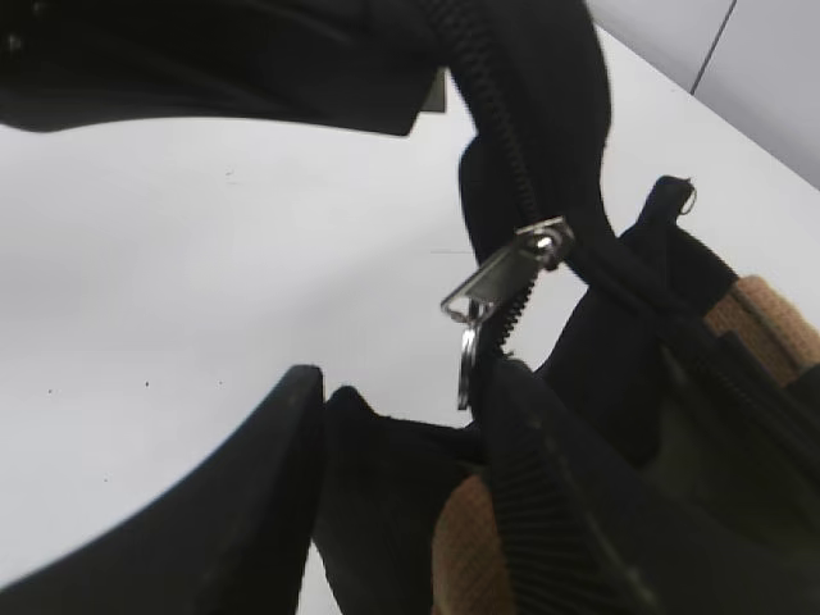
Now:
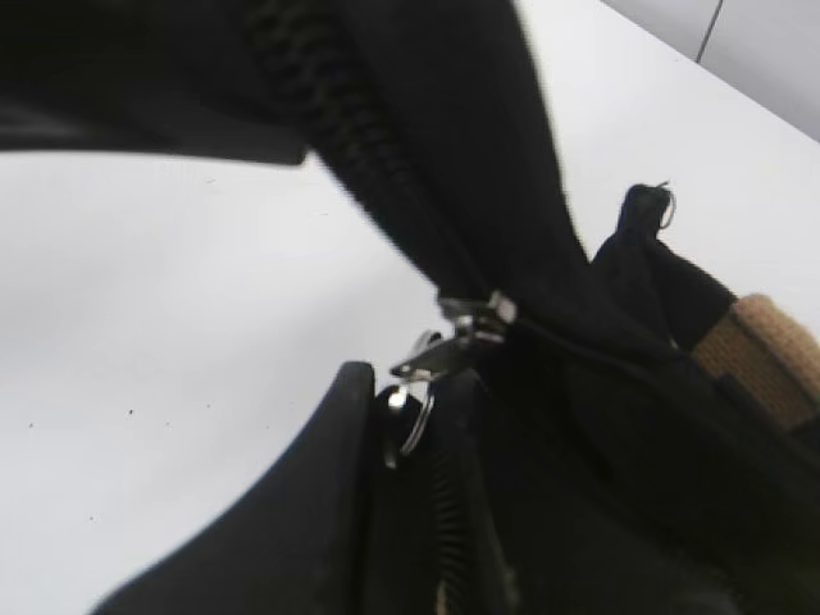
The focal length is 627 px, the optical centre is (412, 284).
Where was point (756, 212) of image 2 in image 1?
[741, 233]
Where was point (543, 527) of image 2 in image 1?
on the gripper
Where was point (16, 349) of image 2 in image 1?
[35, 318]
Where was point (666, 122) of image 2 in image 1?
[662, 146]
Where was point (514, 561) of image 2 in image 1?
on the gripper
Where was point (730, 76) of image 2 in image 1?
[722, 109]
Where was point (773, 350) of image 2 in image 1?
[766, 321]
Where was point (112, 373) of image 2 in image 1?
[129, 346]
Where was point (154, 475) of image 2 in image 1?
[168, 444]
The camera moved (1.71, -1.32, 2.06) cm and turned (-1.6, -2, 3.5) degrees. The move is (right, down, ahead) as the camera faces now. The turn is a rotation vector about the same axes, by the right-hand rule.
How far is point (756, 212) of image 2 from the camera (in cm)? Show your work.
Same point in image 1: (741, 233)
Lens distortion: small
Corrected for the turn = (741, 233) rotated by (1.6, 2, -3.5) degrees = (766, 193)
Parallax in y = 193 - 212 = -19 px
Pixels from centre = 193 - 284 = -91 px
Depth = (focal length · move down - pixels from centre · move ahead) / parallax = (627 · (-1.32) - (-91) · 2.06) / (-19) = (-827.64 - (-187.46)) / (-19) = -640.18 / (-19) = 33.7 cm
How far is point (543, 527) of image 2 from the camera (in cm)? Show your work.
Same point in image 1: it moves with the camera, so can't triangulate
Estimated depth ≈ 6.9 cm
